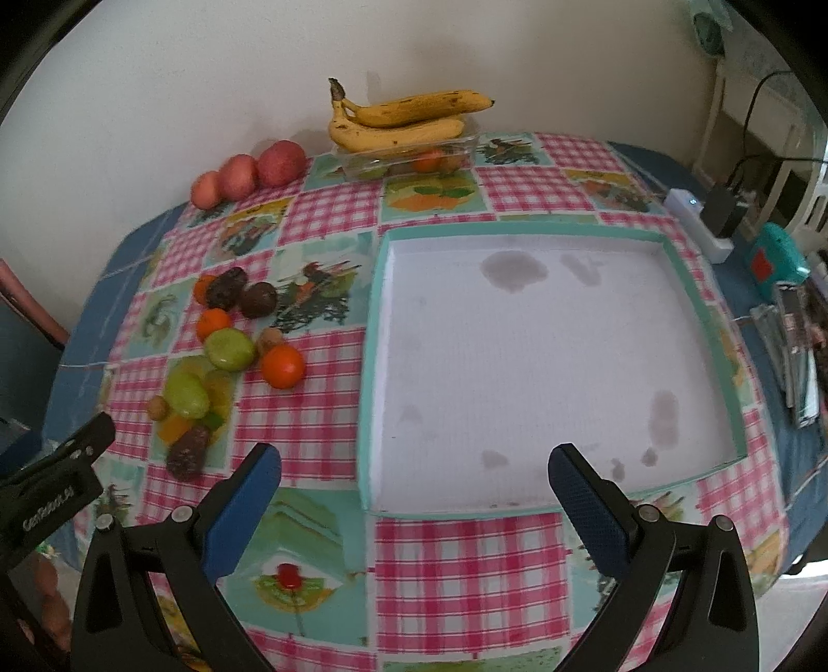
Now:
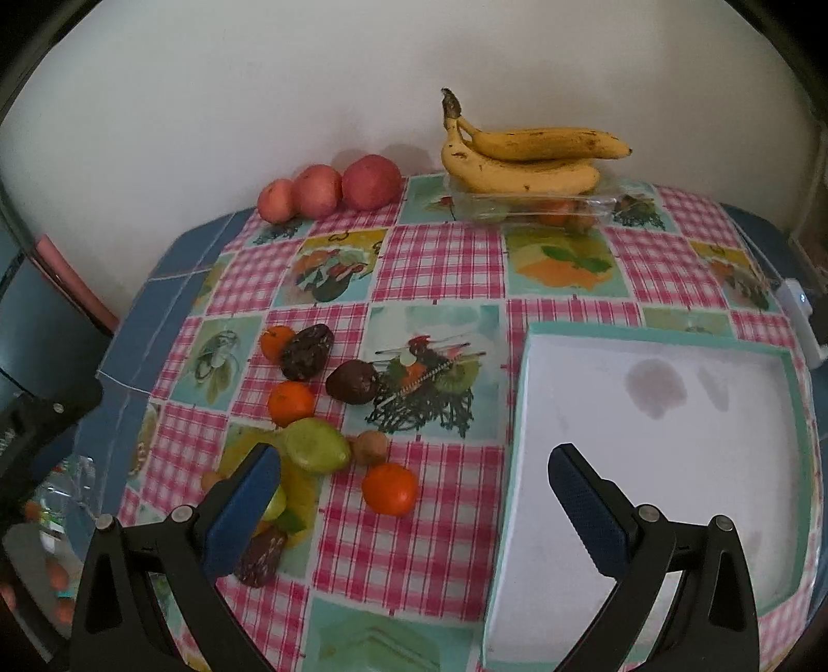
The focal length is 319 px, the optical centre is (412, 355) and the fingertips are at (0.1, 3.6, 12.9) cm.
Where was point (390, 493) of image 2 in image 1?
[280, 366]
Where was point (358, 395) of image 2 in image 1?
[261, 306]
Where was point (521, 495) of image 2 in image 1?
[388, 361]
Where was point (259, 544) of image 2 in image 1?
[186, 438]
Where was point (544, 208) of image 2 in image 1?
[413, 157]
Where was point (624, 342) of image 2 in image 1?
[474, 237]
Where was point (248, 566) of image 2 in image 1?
[176, 455]
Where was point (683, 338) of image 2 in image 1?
[532, 228]
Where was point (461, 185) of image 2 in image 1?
[343, 150]
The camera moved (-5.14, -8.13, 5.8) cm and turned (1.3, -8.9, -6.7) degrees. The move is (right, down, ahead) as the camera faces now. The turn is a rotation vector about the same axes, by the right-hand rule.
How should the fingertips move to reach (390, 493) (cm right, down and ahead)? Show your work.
Match in image 1: (280, 366)
Lens distortion: too large to triangulate
Depth by eye: about 18.1 cm
Right of the camera: about -1.4 cm
Down from the camera: about 8.4 cm
From the fingertips = (right, down, depth) - fingertips = (-1.4, 8.4, 18.1) - (0.1, 3.6, 12.9) = (-1.5, 4.8, 5.2) cm
Is that point where the fingertips would close? no
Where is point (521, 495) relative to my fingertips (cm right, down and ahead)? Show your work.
Match in image 1: (388, 361)
Lens distortion: too large to triangulate
Depth by eye: about 18.3 cm
Right of the camera: about 7.0 cm
Down from the camera: about 9.1 cm
From the fingertips = (right, down, depth) - fingertips = (7.0, 9.1, 18.3) - (0.1, 3.6, 12.9) = (6.9, 5.5, 5.4) cm
Is that point where the fingertips would close? no
